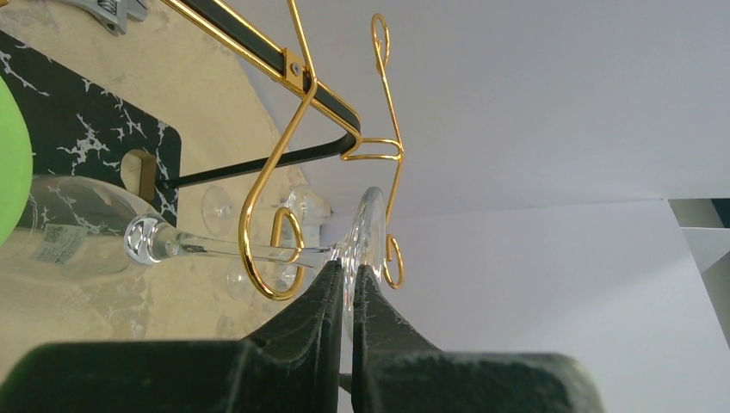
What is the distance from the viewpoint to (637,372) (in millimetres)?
793

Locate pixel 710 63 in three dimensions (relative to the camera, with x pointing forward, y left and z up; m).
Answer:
(0.614, -0.570, 0.246)

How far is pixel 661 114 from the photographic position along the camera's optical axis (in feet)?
2.35

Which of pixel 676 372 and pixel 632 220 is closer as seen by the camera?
pixel 676 372

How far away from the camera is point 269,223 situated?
719 millimetres

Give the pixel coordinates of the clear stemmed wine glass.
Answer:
[207, 248]

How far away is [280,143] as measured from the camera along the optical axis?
187 mm

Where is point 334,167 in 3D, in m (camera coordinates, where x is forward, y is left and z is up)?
(0.906, 0.089, 0.104)

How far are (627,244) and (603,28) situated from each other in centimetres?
60.0

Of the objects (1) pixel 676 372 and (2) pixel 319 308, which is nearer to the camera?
(2) pixel 319 308

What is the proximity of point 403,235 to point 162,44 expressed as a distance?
2.472 ft

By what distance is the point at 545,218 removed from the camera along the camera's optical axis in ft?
3.33

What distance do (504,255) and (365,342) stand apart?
0.98 m

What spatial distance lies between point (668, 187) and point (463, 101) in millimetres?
629

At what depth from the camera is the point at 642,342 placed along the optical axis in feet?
2.69

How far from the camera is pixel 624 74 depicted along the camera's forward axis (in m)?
0.64

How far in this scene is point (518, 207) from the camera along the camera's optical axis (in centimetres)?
103.4

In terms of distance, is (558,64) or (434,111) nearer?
(558,64)
